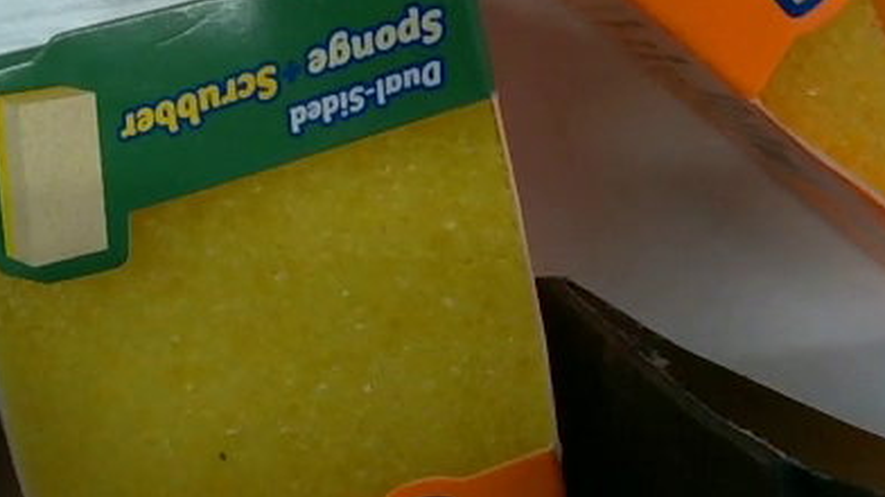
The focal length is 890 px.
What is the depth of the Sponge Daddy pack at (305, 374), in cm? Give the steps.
True span ~ 6.7 cm
Edges: (8, 434), (542, 327)
Span in pixels = sqrt((542 - 8)**2 + (434 - 327)**2) = 545 px
Depth = focal length * true span / span in pixels = 890 * 6.7 / 545 = 10.9 cm
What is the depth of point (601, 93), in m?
0.17
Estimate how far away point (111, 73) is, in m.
0.10
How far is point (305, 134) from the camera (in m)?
0.10
